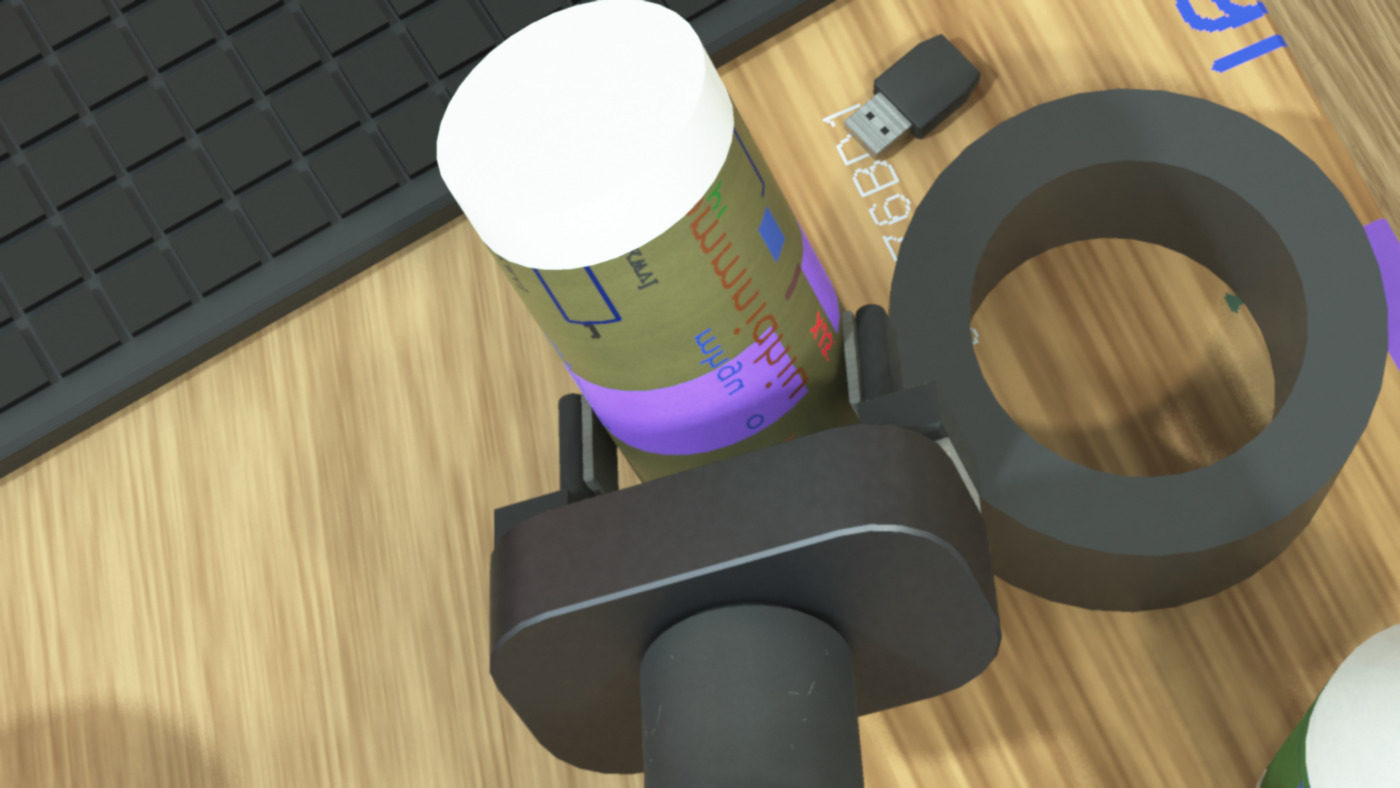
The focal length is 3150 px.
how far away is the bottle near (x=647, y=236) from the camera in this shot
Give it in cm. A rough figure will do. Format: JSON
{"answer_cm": 59}

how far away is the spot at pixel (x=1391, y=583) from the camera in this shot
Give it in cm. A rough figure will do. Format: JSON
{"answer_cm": 74}

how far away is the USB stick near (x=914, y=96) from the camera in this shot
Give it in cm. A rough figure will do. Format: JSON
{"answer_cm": 77}

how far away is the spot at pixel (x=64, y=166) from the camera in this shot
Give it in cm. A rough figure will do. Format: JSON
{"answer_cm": 76}

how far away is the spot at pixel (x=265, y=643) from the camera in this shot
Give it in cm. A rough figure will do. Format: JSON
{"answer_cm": 74}

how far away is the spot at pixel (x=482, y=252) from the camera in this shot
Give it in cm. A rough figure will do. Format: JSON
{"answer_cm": 77}

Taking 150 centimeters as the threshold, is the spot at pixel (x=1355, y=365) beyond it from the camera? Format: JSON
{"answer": false}

